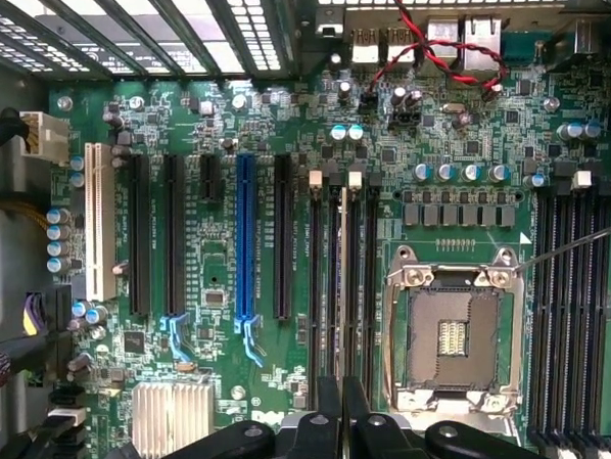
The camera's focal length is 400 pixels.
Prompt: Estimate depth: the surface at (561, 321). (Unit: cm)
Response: 21.8

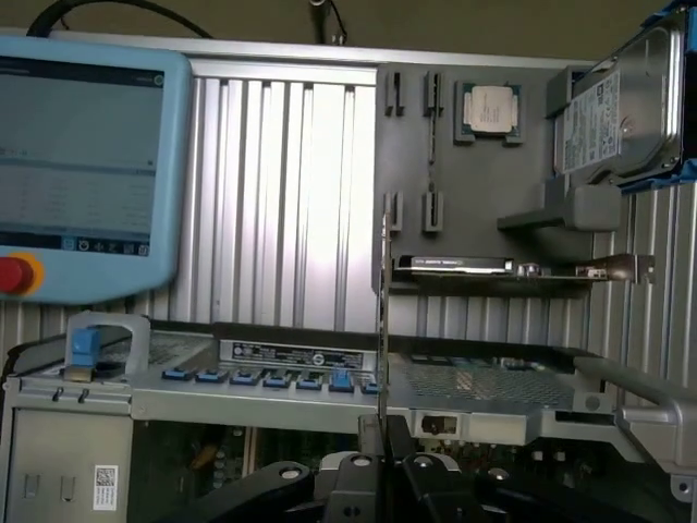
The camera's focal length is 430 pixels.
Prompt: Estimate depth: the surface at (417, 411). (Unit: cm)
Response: 24.0

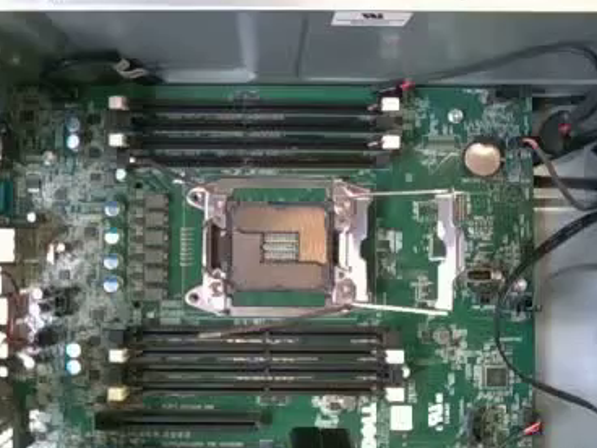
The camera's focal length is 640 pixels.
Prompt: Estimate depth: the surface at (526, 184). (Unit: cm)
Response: 36.4

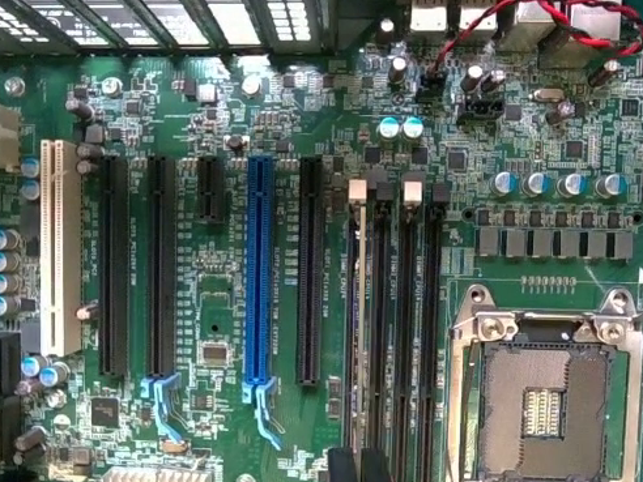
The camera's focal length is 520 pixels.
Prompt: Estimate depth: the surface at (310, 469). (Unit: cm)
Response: 21.0

